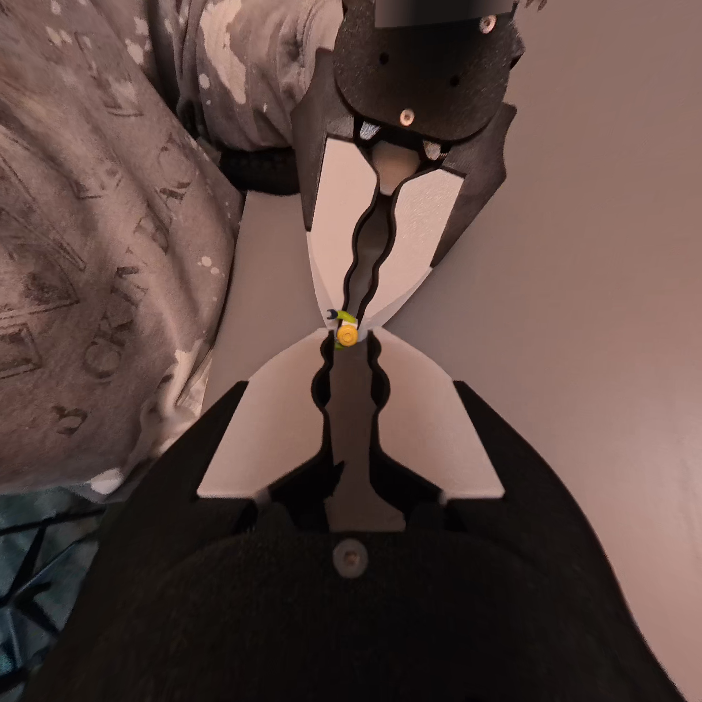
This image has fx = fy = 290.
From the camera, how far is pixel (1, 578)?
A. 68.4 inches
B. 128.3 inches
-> A. 68.4 inches
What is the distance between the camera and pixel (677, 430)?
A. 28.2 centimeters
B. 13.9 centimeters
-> B. 13.9 centimeters
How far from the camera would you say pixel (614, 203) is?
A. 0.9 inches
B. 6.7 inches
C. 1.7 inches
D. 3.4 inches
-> B. 6.7 inches
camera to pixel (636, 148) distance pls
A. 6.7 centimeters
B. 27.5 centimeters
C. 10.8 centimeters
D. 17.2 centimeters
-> D. 17.2 centimeters
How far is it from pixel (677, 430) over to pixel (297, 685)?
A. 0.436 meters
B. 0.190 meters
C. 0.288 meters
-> B. 0.190 meters
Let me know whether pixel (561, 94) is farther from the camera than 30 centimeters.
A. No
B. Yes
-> A. No
